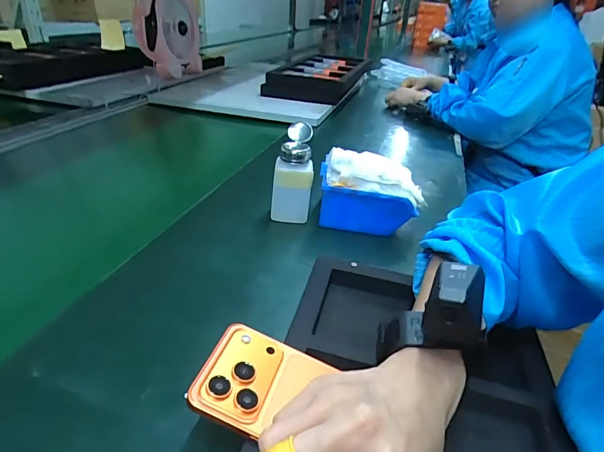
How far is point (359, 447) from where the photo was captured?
0.20 m

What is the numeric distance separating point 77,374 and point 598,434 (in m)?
0.37

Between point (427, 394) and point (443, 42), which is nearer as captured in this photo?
point (427, 394)

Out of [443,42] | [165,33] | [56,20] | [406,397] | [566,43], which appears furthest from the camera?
[443,42]

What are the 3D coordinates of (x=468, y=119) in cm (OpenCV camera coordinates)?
(39.8, -25.5, 96.3)

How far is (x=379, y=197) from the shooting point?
52.5 cm

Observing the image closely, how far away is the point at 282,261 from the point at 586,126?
36.43 inches

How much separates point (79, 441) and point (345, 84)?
37.25 inches

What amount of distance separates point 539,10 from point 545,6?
0.01 metres

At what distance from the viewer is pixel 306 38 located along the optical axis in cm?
256.5

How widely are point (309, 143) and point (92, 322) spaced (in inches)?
13.07

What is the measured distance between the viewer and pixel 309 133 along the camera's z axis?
21.03 inches

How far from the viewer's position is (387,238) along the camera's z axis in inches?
21.70

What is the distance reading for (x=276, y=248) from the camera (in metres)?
0.51

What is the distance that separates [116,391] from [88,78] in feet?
3.12

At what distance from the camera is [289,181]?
0.52 meters

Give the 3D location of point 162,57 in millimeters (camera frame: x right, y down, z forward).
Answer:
(-387, -466, 1115)

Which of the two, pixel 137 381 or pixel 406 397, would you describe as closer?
pixel 406 397

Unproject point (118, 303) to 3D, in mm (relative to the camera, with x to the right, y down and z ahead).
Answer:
(-174, 73, 381)

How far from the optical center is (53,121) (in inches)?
32.64

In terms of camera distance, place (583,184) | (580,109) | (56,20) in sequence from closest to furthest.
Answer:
(583,184) → (580,109) → (56,20)

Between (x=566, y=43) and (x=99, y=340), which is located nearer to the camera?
(x=99, y=340)

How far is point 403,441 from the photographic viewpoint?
0.671 ft
